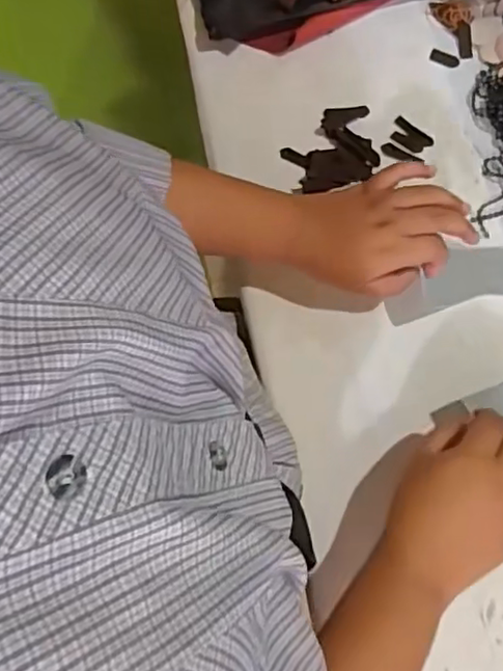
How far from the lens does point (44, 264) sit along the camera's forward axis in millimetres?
218

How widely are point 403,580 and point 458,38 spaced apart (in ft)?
1.468

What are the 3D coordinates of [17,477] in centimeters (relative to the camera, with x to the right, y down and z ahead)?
(-6.1, 3.4, 19.6)

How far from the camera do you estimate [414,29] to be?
0.546 meters

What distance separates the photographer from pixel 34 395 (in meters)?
0.201

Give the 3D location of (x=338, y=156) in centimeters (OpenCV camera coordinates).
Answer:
(7.6, -15.6, 52.2)

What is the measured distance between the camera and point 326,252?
17.37 inches

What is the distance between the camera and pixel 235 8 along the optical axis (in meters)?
0.536

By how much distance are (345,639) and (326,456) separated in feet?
0.424

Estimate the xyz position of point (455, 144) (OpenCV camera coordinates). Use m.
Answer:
(0.181, -0.169, 0.521)

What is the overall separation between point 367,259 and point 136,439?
0.255 metres

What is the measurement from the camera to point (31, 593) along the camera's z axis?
19.4 cm

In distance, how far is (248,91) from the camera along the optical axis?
550 mm

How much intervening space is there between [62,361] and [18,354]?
1.3 centimetres

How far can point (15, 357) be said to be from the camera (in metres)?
0.201

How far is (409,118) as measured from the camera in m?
0.526

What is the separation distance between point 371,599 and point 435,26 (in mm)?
471
